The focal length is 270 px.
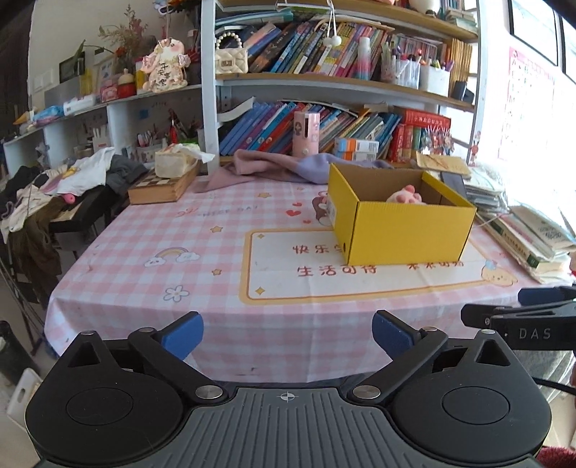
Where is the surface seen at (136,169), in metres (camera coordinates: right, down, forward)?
(-0.512, -0.264, 0.767)

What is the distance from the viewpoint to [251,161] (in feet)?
2.462

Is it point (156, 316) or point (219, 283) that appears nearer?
point (156, 316)

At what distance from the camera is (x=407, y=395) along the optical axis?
0.183 feet

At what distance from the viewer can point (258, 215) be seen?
0.596m

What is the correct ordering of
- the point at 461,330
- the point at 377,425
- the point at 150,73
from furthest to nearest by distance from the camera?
1. the point at 150,73
2. the point at 461,330
3. the point at 377,425

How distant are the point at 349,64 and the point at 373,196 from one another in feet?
1.670

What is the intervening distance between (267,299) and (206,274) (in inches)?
4.51

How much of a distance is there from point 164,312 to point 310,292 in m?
0.217

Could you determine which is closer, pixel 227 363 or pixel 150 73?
pixel 227 363

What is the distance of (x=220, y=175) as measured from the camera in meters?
0.727

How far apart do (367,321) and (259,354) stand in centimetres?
17.5

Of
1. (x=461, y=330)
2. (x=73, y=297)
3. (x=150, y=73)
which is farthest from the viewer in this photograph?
(x=150, y=73)

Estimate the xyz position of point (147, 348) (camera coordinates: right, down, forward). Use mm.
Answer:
(-48, 34, 78)

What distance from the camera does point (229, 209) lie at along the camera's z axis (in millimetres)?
621

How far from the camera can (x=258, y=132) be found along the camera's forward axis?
0.854m

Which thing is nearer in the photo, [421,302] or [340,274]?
[421,302]

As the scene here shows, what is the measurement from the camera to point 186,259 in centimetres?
45.1

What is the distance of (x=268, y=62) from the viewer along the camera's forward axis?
0.719 metres

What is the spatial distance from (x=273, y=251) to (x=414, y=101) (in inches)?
37.23

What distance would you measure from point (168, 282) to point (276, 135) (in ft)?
2.142

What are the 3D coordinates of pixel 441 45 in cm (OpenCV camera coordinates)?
(56.0, -75.1, 65.7)

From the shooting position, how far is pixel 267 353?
1.309 ft
